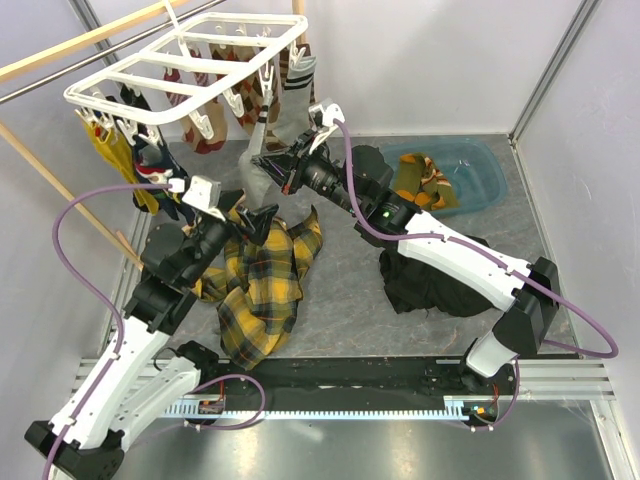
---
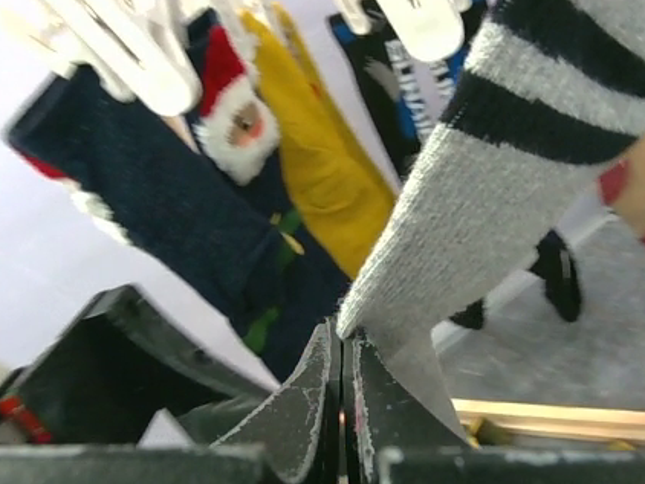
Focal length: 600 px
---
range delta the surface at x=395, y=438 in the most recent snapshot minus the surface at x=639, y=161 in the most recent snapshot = -15.5 in
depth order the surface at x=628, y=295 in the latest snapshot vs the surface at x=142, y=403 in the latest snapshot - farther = The surface at x=628, y=295 in the latest snapshot
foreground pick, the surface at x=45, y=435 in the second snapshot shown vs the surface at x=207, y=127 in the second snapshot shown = The surface at x=45, y=435 in the second snapshot shown
